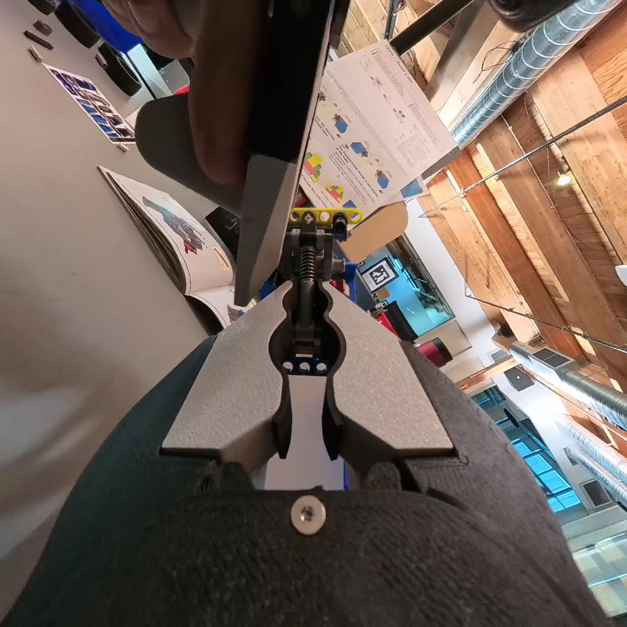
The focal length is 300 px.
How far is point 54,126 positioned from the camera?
23.5 centimetres

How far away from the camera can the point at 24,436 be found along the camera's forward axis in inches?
4.51

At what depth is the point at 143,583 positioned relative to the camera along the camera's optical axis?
0.042 metres

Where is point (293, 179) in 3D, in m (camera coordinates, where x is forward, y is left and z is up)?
(0.101, 0.007, 0.046)

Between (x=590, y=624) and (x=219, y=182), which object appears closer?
(x=590, y=624)

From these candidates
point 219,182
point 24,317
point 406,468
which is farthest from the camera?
point 24,317

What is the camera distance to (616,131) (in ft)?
8.770

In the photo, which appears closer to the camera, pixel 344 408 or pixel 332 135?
pixel 344 408

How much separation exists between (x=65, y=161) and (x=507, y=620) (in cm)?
32.8

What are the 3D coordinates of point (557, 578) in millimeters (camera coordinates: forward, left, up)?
(47, -38, -41)

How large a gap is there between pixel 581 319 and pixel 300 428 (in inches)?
213.67

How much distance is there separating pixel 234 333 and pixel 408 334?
3035 mm

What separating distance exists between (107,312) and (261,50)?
169 millimetres

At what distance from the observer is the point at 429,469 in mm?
61

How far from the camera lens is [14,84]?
0.219 metres

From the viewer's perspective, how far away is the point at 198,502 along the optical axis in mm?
51

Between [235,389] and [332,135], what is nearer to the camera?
[235,389]

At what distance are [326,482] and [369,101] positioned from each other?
68.0 cm

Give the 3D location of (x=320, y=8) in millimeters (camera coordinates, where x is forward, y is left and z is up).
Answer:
(74, -2, 77)

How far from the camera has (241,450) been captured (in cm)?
6.6

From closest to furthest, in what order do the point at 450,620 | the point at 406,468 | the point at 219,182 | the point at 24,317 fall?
1. the point at 450,620
2. the point at 406,468
3. the point at 219,182
4. the point at 24,317

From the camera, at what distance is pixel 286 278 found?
0.146 meters

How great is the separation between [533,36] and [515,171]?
89.87 inches
